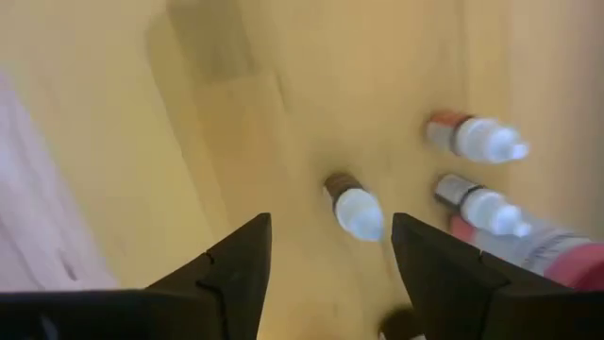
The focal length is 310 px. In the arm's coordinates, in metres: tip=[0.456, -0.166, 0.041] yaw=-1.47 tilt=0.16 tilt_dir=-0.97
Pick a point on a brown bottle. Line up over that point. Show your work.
Brown bottle: at (352, 205)
Going straight down, the gripper lands at: (310, 182)
Offset right in the image: about 0.011 m
Offset up in the image: about 0.001 m
Image right, in the arm's axes = (cos(yaw), sin(yaw)) = (cos(-1.47), sin(-1.47)) = (0.101, -0.995)
Image up, in the arm's axes = (-sin(yaw), cos(yaw)) = (0.995, 0.101)
Move = offset right * image right + offset up * image up = 0.011 * (0.101, -0.995) + 0.001 * (0.995, 0.101) = (0.002, -0.011) m
Goal = tip + move = (0.456, -0.166) + (0.002, -0.011) = (0.458, -0.177) m
Length of the move = sqrt(0.002^2 + (-0.011)^2) = 0.011 m
Lined up before the move (within 0.02 m)? 0.011 < 0.02, so yes
